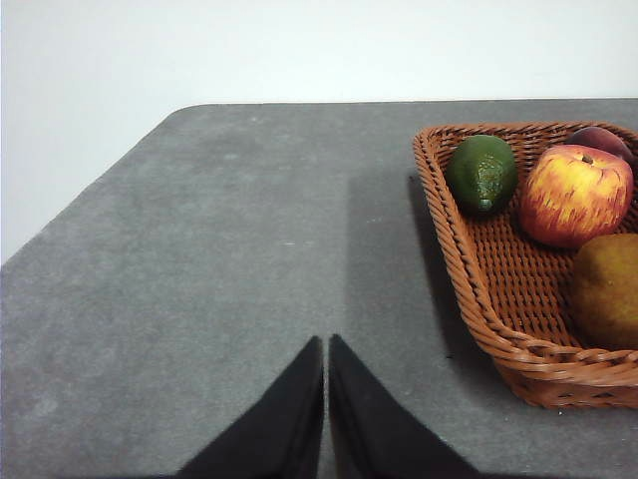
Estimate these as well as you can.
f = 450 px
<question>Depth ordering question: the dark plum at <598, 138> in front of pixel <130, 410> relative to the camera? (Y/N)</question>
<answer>N</answer>
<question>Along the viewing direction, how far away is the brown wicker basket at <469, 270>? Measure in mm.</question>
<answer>239mm</answer>
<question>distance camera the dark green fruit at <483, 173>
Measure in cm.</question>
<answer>35.2cm</answer>
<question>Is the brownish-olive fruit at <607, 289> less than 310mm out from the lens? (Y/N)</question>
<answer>Y</answer>
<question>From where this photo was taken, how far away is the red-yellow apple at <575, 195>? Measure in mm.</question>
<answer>300mm</answer>
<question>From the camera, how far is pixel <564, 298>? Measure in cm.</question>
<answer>29.3cm</answer>
